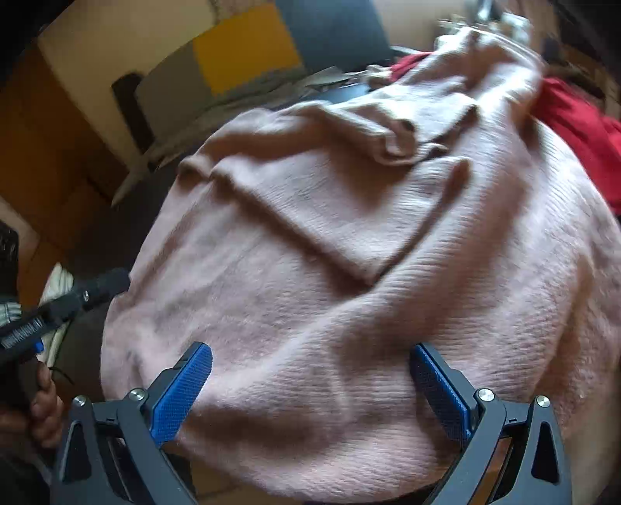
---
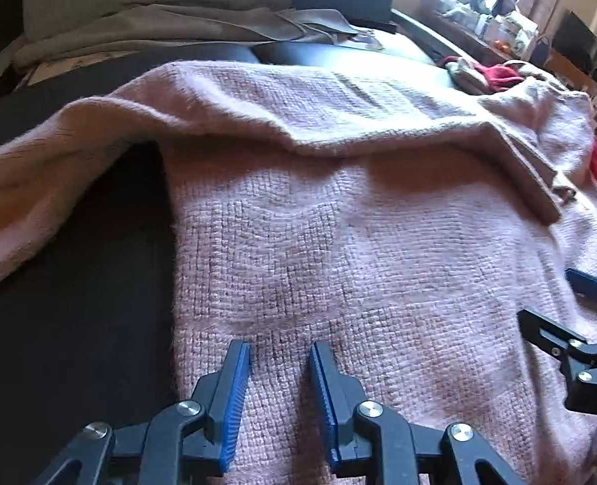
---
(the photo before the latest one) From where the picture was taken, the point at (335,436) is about 4.3 in away.
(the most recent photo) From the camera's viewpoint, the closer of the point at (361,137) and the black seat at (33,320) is the black seat at (33,320).
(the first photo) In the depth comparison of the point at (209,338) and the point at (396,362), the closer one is the point at (396,362).
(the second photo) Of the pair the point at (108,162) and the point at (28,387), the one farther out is the point at (108,162).
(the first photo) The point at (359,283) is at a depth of 5.7 in.
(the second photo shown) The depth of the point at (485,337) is 5.3 in.
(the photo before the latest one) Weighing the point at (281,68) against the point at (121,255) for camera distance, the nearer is the point at (121,255).
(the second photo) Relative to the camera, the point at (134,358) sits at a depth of 4.7 in.
